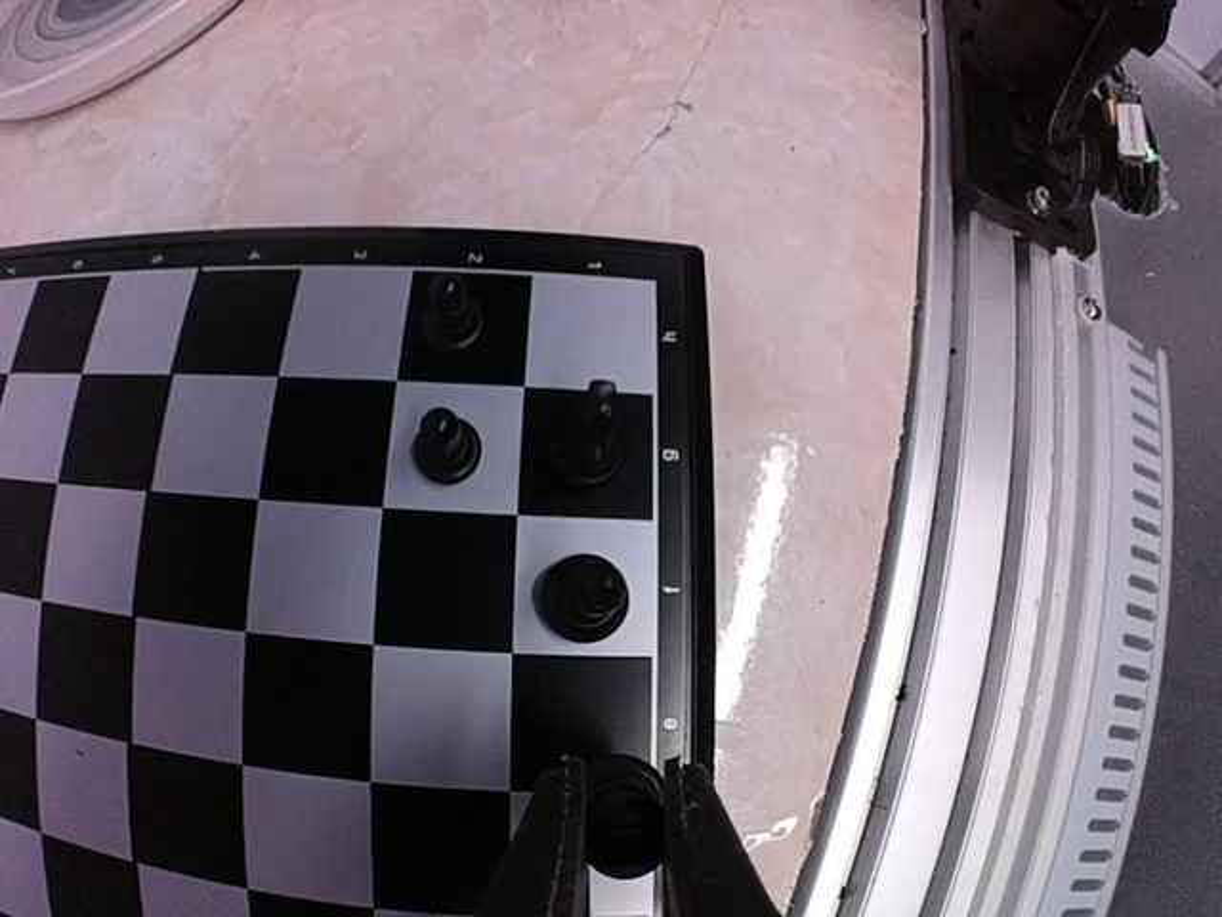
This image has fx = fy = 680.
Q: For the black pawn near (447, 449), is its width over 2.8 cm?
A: No.
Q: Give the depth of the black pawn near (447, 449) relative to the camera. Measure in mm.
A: About 146 mm from the camera.
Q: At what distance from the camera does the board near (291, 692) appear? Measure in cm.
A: Estimated at 13 cm.
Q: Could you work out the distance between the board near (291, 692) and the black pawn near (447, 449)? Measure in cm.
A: About 7 cm.
